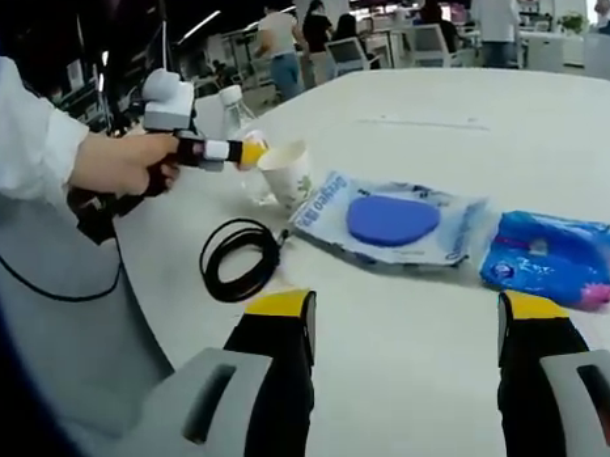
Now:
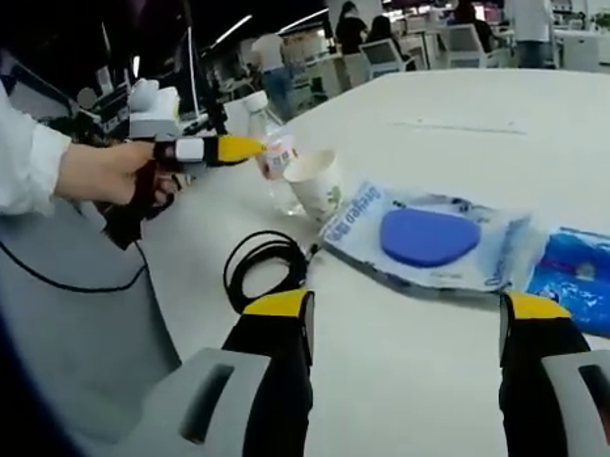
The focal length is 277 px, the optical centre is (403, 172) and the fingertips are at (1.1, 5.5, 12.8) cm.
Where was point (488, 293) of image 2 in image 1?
[448, 267]
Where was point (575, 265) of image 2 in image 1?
[528, 241]
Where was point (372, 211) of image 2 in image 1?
[339, 199]
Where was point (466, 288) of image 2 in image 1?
[427, 263]
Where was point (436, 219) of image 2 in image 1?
[399, 204]
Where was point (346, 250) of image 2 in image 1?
[315, 234]
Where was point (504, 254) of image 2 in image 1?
[462, 233]
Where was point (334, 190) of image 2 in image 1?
[304, 179]
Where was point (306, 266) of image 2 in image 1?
[278, 250]
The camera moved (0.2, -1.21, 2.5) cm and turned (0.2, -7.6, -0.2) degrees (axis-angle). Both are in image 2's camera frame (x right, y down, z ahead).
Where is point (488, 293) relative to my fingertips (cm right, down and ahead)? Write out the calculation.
In image 1: (448, 267)
Lens distortion: too large to triangulate
Depth ≈ 19.5 cm
Right of the camera ≈ 6.7 cm
Down from the camera ≈ 9.5 cm
From the fingertips = (right, down, depth) − fingertips = (6.7, 9.5, 19.5) − (1.1, 5.5, 12.8) = (5.6, 4.0, 6.7) cm
If I closed now, would that point be between the fingertips? no
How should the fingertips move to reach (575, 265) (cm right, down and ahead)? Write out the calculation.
In image 1: (528, 241)
Lens distortion: too large to triangulate
Depth ≈ 18.9 cm
Right of the camera ≈ 14.3 cm
Down from the camera ≈ 7.7 cm
From the fingertips = (right, down, depth) − fingertips = (14.3, 7.7, 18.9) − (1.1, 5.5, 12.8) = (13.2, 2.2, 6.1) cm
If I closed now, would that point be between the fingertips? no
